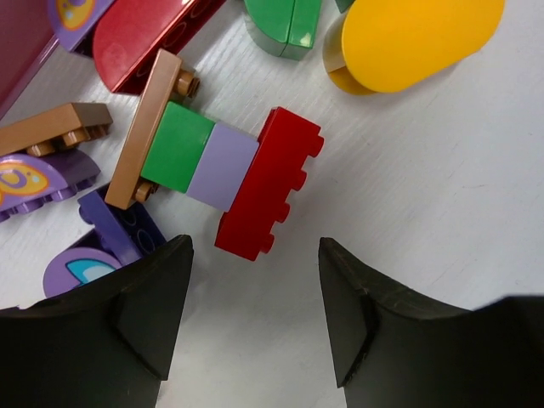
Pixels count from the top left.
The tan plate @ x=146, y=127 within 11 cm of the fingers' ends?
yes
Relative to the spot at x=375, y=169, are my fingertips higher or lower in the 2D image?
lower
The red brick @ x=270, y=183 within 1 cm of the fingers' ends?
no
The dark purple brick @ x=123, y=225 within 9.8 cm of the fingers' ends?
yes
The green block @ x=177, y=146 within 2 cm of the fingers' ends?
no
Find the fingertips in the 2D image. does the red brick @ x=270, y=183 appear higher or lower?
higher
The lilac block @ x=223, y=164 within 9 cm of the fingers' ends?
yes
